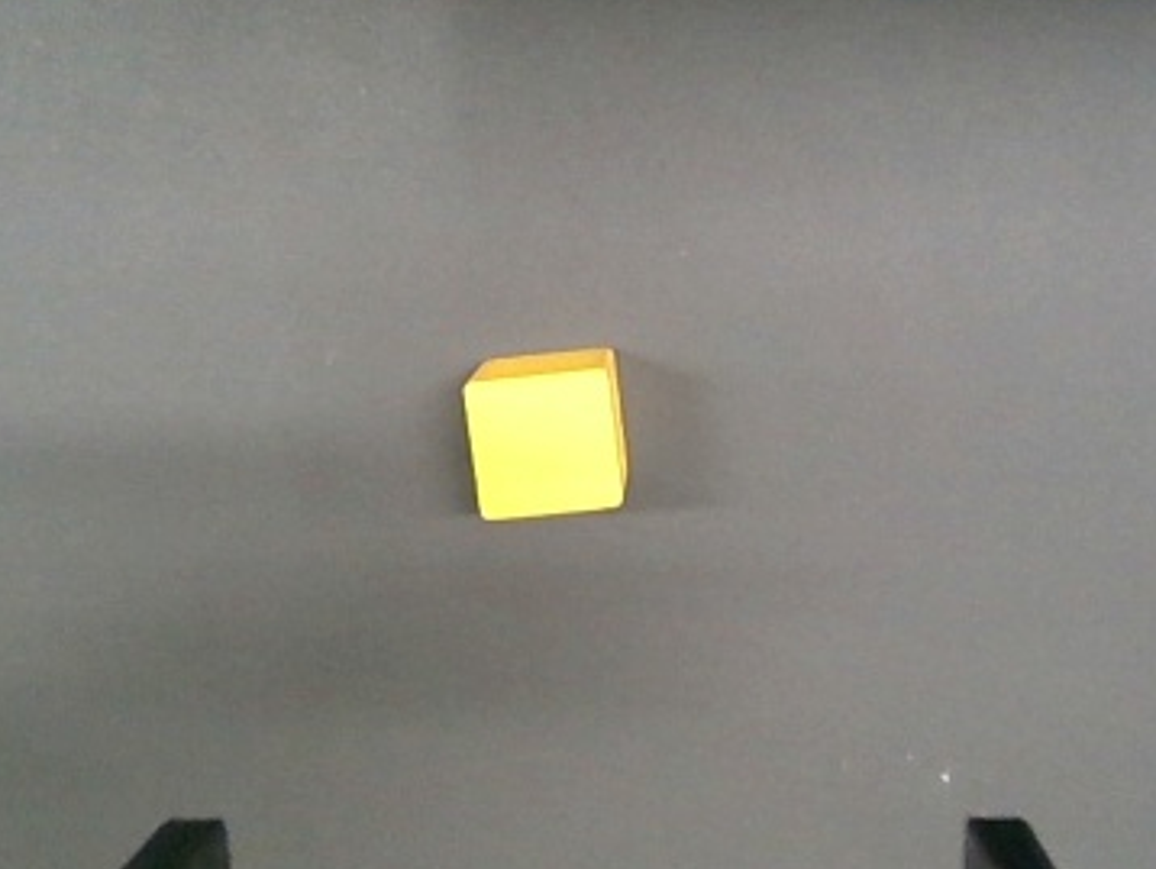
Q: Please report the distance between the lens and the yellow block. (in inches) A rough figure will do. Spell it out.
A: Seventeen inches.
Q: For my lab report, what is the width of the yellow block in inches? A rough figure will do. Spell it out.
A: Two inches.
